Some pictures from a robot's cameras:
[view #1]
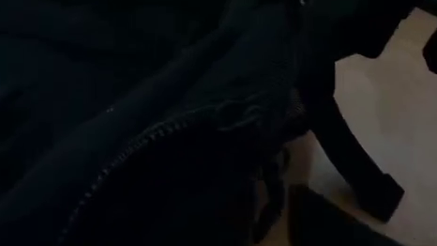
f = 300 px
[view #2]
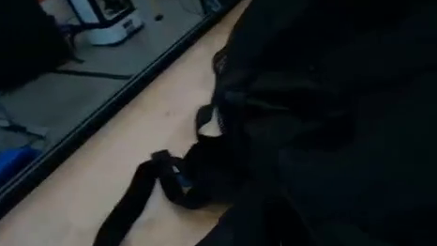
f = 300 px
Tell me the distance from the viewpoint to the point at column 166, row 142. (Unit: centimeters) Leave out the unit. 39.5
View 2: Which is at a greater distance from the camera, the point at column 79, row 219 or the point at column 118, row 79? point at column 118, row 79
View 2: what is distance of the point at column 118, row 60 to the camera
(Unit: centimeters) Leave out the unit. 321.0
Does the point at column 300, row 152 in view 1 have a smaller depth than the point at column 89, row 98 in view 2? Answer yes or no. yes
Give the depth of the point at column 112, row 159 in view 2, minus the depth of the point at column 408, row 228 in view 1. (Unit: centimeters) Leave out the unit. 24.5
